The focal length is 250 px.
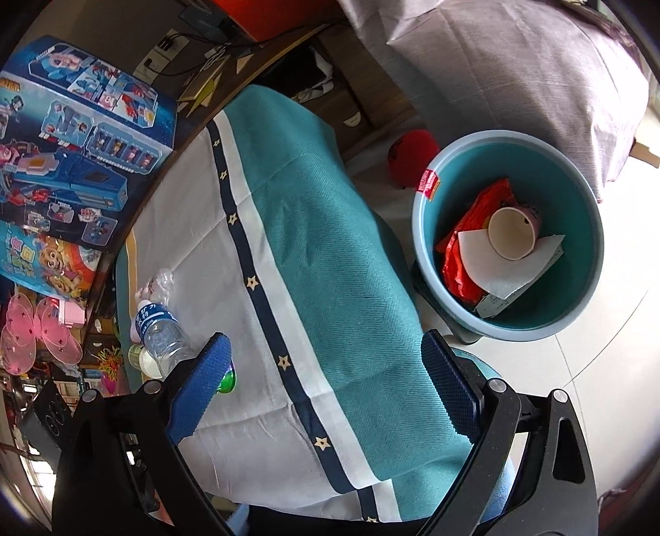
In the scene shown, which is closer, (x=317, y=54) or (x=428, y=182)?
(x=428, y=182)

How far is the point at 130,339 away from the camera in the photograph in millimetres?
410

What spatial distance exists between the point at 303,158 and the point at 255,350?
0.216 m

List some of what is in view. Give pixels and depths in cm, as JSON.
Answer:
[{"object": "red wrapper", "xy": [453, 272], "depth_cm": 27.9}, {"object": "bottle", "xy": [161, 334], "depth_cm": 26.6}, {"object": "bin", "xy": [425, 264], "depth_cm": 23.4}, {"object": "paper cup", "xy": [514, 232], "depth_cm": 26.3}]

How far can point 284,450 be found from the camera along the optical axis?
8.25 inches

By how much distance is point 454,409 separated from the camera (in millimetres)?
72

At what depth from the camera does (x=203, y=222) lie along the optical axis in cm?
32.9

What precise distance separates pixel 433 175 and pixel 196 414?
11.25 inches

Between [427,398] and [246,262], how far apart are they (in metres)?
0.226

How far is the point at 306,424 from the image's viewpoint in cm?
20.6

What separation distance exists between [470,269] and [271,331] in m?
0.245

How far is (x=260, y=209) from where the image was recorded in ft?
0.906

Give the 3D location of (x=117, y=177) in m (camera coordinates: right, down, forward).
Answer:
(-0.446, -0.188, 0.377)

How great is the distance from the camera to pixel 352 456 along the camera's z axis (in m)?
0.179

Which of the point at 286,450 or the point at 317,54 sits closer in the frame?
the point at 286,450

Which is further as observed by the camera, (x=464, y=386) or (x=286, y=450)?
(x=286, y=450)

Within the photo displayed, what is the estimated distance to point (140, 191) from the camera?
44.4 centimetres

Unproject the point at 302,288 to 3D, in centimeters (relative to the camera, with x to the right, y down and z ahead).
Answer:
(-2.2, 2.1, 23.3)
